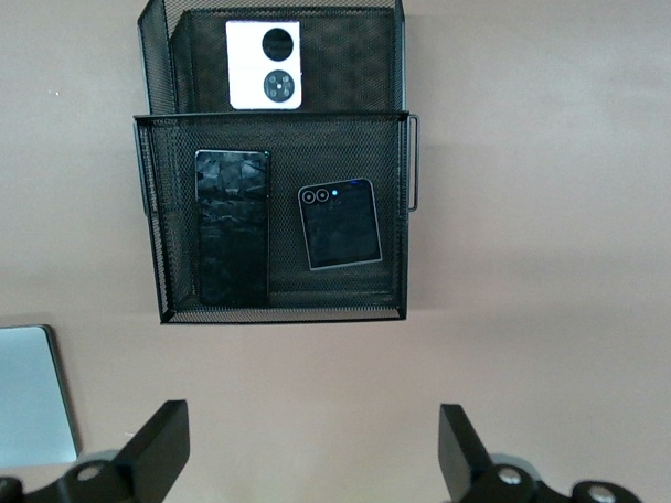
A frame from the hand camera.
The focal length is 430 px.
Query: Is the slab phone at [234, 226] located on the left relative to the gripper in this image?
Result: Yes.
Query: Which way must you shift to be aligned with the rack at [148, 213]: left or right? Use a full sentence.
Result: In this image, the rack at [148, 213] sits on the gripper's left.
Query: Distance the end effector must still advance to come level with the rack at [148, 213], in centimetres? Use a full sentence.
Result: The approach-axis offset between the TCP and the rack at [148, 213] is 25.4 centimetres.
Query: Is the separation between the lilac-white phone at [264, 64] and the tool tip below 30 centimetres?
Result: No.
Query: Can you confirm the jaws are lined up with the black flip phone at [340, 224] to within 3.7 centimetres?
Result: No.
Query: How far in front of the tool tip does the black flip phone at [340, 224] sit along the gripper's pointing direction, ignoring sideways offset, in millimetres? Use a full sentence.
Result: Projected onto the approach axis, the distance from the fingertips to the black flip phone at [340, 224] comes to 257 millimetres.
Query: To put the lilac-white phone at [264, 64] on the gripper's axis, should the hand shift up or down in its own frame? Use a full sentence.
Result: In gripper coordinates, pointing straight at the lilac-white phone at [264, 64] requires the gripper to move up.
